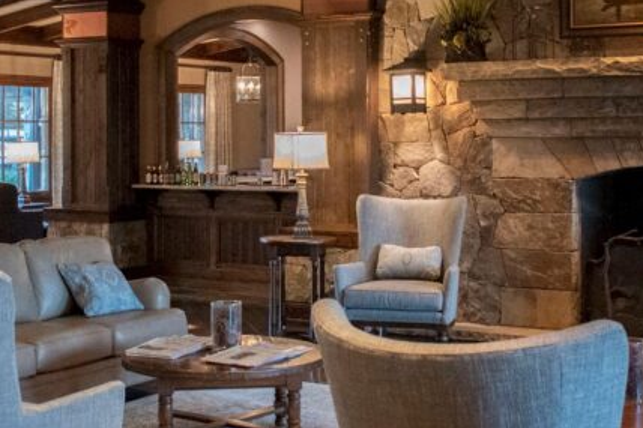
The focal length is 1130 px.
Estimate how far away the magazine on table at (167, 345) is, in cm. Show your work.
Opposite edges: (125, 350), (210, 346)
Real size ~ 38.6 cm
Size in the image = sqrt((210 - 125)**2 + (350 - 346)**2) = 85 px
Depth = focal length * real size / size in the image = 1130 * 38.6 / 85 = 513.2 cm
